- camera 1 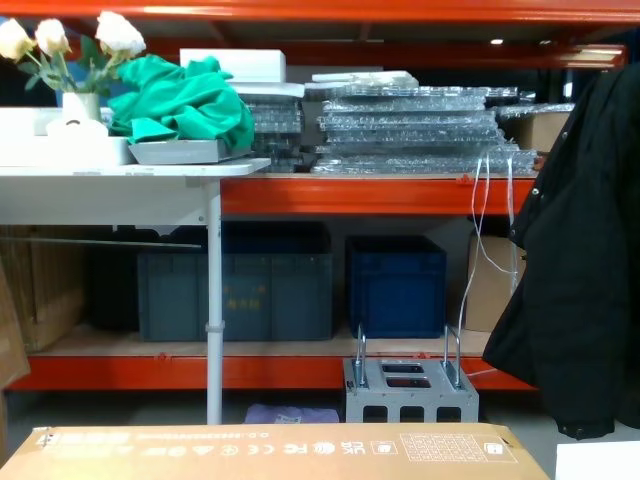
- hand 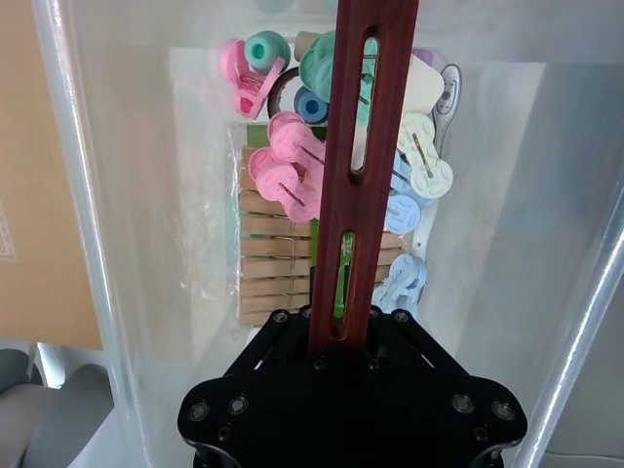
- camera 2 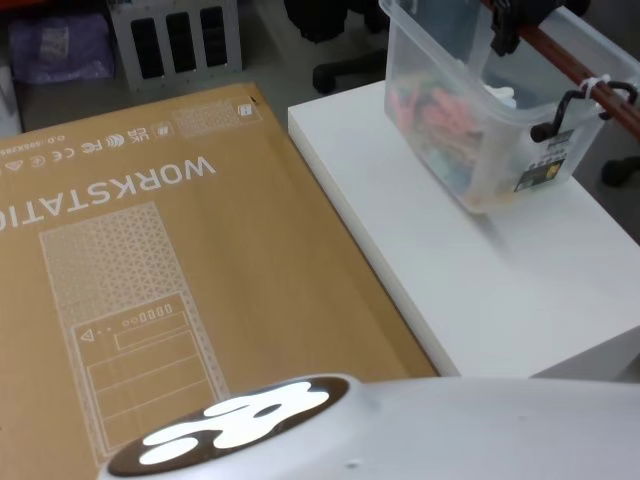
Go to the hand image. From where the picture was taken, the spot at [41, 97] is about 38.0 cm away.
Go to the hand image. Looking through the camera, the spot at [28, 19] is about 34.9 cm away.
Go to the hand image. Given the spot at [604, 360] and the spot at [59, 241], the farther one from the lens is the spot at [604, 360].
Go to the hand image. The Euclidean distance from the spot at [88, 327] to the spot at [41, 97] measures 29.0 cm.
